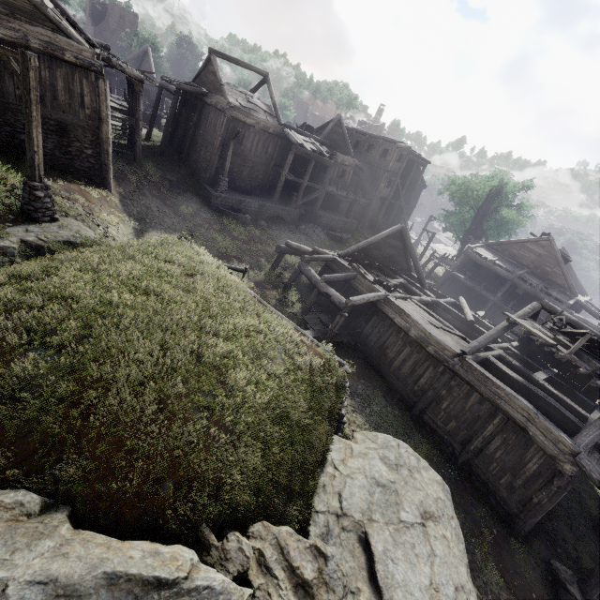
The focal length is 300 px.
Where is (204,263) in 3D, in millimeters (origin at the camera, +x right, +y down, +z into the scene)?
(-3432, -1302, 10820)

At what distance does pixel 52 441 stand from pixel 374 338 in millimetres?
13468

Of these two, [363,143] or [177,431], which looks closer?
[177,431]

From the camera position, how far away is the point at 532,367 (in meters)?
16.0

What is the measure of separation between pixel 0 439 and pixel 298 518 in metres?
6.43

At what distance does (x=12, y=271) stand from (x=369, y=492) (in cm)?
1118

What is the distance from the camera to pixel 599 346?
460 inches

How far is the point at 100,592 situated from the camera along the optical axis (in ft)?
12.6

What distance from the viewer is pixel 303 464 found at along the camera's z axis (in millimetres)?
7980

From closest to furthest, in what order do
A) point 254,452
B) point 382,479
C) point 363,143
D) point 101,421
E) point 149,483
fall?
point 149,483 < point 101,421 < point 254,452 < point 382,479 < point 363,143

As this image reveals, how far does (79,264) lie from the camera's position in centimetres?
813

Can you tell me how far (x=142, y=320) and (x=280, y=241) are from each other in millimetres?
18116

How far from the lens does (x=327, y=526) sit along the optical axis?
25.5 feet

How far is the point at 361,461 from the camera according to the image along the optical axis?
9.48 meters

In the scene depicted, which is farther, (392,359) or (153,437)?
(392,359)

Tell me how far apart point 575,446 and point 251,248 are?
18.8 meters

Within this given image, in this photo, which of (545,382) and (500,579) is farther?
(545,382)

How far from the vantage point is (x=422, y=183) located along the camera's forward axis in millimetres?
42031

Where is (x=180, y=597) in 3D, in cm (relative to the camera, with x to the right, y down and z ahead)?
(-164, 409, 412)

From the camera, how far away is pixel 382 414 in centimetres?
1300

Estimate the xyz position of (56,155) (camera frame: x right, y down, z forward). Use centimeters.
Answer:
(-1167, -695, 1439)

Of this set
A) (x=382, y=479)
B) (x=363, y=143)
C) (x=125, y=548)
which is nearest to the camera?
(x=125, y=548)

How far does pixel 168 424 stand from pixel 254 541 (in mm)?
2740
